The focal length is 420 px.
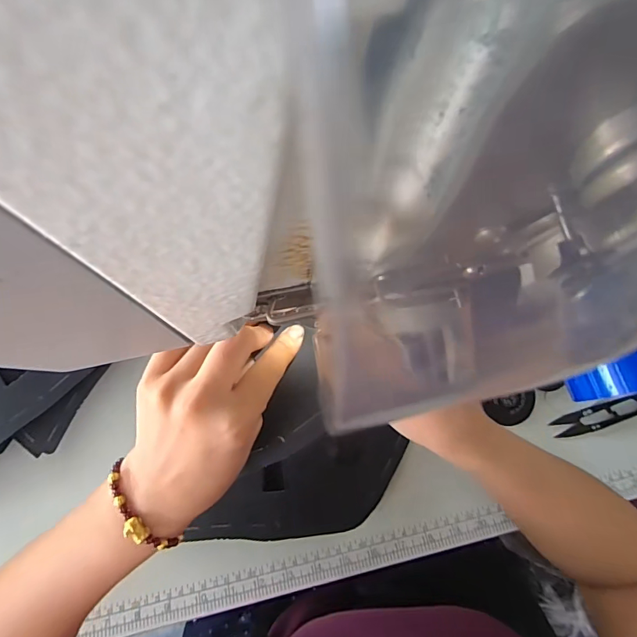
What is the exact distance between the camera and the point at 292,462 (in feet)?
1.26

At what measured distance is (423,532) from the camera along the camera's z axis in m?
0.40

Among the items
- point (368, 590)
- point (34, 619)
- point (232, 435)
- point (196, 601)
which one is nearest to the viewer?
point (232, 435)

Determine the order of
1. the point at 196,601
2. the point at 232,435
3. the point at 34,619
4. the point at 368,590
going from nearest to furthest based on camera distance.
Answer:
1. the point at 232,435
2. the point at 34,619
3. the point at 196,601
4. the point at 368,590

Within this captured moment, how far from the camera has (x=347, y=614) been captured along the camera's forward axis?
0.30 meters

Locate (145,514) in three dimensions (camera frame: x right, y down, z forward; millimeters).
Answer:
(-89, 102, 220)

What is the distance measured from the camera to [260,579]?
0.38 meters

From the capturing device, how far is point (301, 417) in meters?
0.26

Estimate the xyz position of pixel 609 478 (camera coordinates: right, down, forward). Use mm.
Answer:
(276, 154, 415)

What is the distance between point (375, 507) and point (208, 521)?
0.15m

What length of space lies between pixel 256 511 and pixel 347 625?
0.384 feet

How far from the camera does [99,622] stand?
1.199 ft

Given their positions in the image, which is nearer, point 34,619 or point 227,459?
point 227,459

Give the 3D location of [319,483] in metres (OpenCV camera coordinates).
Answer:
(0.000, 0.151, 0.387)

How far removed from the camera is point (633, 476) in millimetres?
413

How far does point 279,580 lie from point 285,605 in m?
0.11

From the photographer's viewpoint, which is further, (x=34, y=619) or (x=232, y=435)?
(x=34, y=619)

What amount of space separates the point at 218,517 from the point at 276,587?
0.08 m

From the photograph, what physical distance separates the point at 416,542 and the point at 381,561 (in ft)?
0.12

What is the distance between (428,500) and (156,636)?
2.704ft

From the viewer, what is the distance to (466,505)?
401 millimetres

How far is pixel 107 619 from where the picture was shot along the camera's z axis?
367 millimetres
